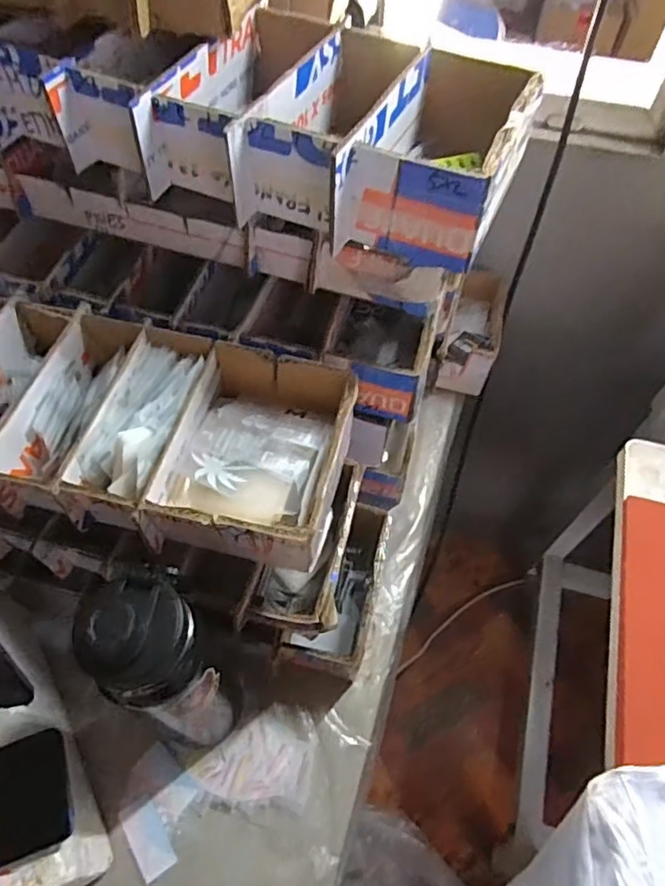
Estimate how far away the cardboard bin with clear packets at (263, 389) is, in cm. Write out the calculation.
Endpoints: (271, 356), (226, 555)
Physical size ~ 16.8 cm
Size in the image = sqrt((271 - 226)**2 + (555 - 356)**2) = 204 px
Focal length ~ 580 px
Depth = focal length * physical size / size in the image = 580 * 16.8 / 204 = 47.8 cm
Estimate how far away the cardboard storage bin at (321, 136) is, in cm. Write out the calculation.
Endpoints: (354, 30), (249, 222)
Physical size ~ 16.9 cm
Size in the image = sqrt((354 - 249)**2 + (222 - 30)**2) = 219 px
Depth = focal length * physical size / size in the image = 580 * 16.9 / 219 = 44.8 cm
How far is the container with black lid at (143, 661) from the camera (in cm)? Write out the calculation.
Endpoints: (121, 577), (198, 747)
Physical size ~ 14.3 cm
Size in the image = sqrt((198 - 121)**2 + (747 - 577)**2) = 187 px
Depth = focal length * physical size / size in the image = 580 * 14.3 / 187 = 44.4 cm
